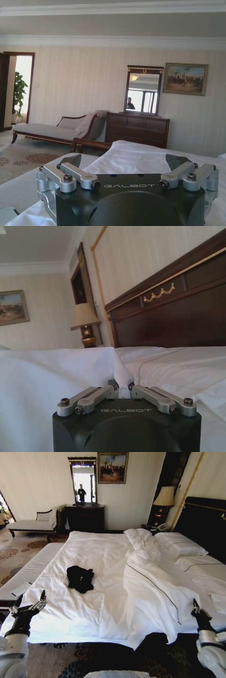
Give the 3D distance separating pixel (59, 272) and pixel (46, 312).
Just about 87 cm.
Give the 3D distance separating pixel (75, 296) and pixel (111, 339).
Just about 178 cm.
Give the 3D distance separating pixel (149, 280) and pixel (158, 252).
Just about 19 cm.
Determine the additional camera distance of pixel (75, 296) over pixel (158, 252).
Depth difference is 240 cm.
How far away does pixel (59, 272) sit from the point where this was shot?
It's 373 cm away.
What's the z-distance of pixel (149, 280) from the camera?
Somewhere near 135 cm.
